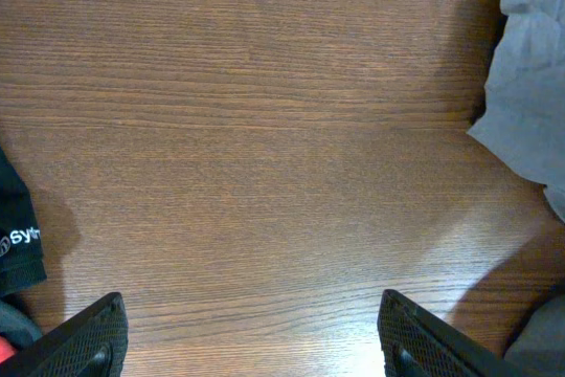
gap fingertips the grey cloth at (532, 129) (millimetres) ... 309
